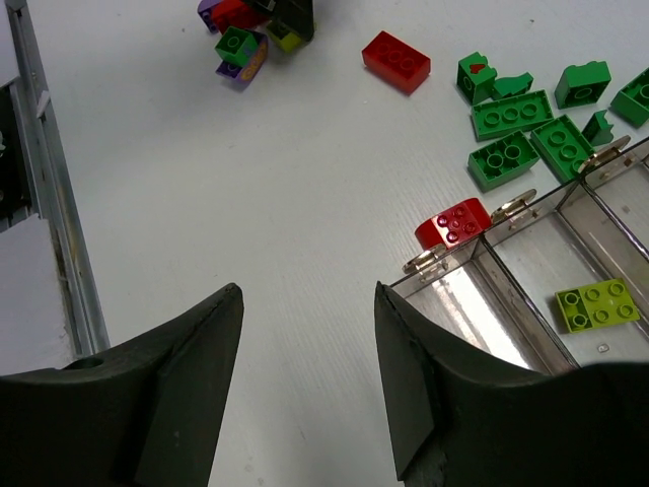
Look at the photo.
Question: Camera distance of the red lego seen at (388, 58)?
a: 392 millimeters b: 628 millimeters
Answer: a

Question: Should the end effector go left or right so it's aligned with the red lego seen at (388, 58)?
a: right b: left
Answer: a

